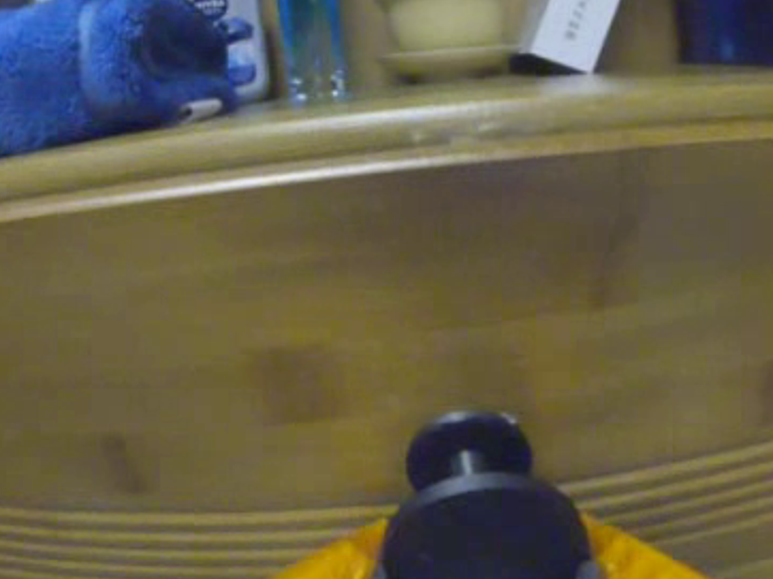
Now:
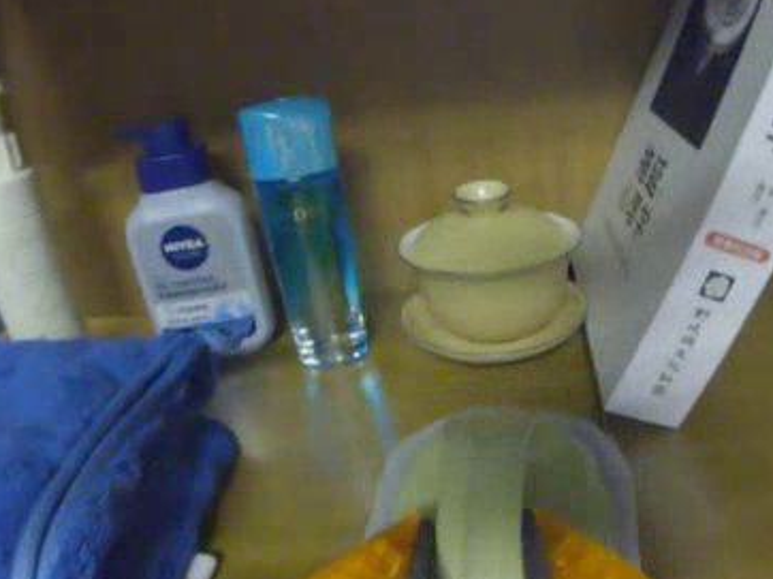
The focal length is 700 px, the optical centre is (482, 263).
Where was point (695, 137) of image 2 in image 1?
out of view
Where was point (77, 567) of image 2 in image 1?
[139, 1]
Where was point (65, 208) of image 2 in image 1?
hidden
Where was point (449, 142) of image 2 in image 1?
out of view
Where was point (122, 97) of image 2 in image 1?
out of view
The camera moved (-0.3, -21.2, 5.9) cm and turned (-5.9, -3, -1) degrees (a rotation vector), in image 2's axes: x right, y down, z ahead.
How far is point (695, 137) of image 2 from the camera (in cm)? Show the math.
Match in image 1: out of view, so can't triangulate
Depth by eye ~ 25.5 cm
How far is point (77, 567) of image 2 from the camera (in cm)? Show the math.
Match in image 1: (139, 1)
Lens distortion: too large to triangulate
Depth by eye ~ 13.8 cm
